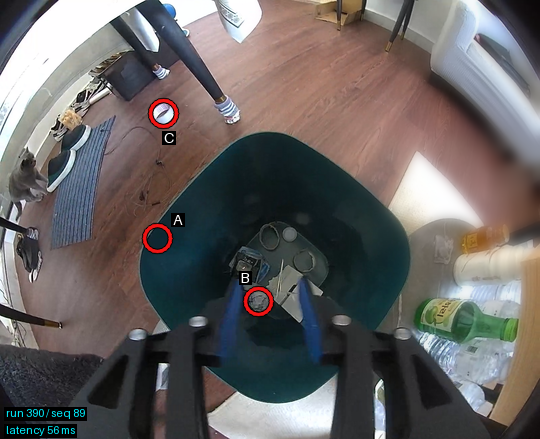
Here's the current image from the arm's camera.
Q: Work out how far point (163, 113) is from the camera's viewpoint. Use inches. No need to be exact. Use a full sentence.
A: Point (163, 113) appears at a camera distance of 22 inches.
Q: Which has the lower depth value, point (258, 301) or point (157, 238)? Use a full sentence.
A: Of point (258, 301) and point (157, 238), the lower depth value goes to point (157, 238).
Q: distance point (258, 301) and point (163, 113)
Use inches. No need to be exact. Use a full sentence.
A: The estimated distance from point (163, 113) to point (258, 301) is 26 inches.
